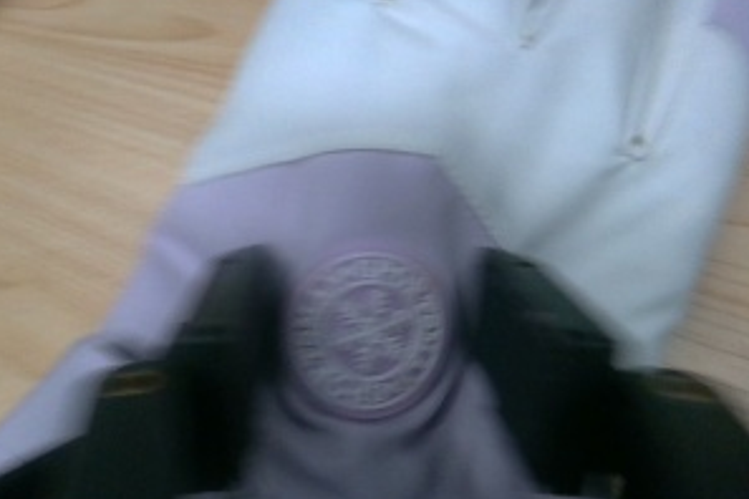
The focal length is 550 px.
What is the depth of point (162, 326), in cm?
10.8
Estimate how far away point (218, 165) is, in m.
0.134
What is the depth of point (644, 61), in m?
0.122
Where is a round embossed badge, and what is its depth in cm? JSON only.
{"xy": [366, 316], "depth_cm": 9.8}
